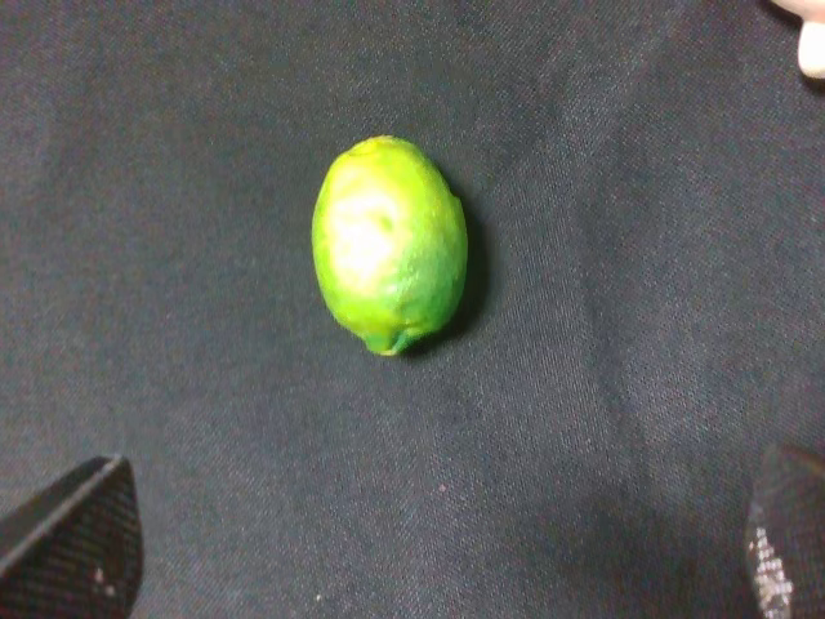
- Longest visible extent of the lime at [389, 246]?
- 3.5 in
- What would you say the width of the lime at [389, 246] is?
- 2.4 in
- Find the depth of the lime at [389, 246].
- 11.6 in
